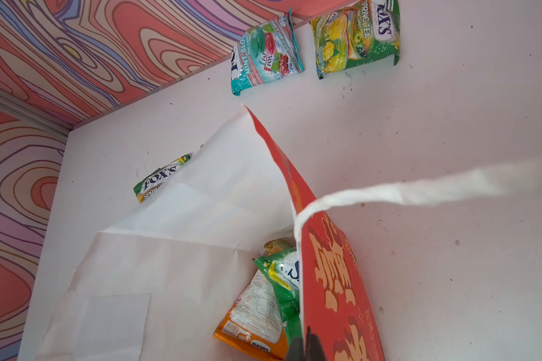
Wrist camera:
(1) compared to the green fruit snack pouch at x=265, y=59, is the paper bag at x=206, y=198 farther from or closer to the camera?
Solution: Closer
(2) Is the green fruit snack pouch less wide than 30cm?
Solution: Yes
(3) vertically in the picture, does the paper bag at x=206, y=198 go down or up to reach the green fruit snack pouch?
Solution: Up
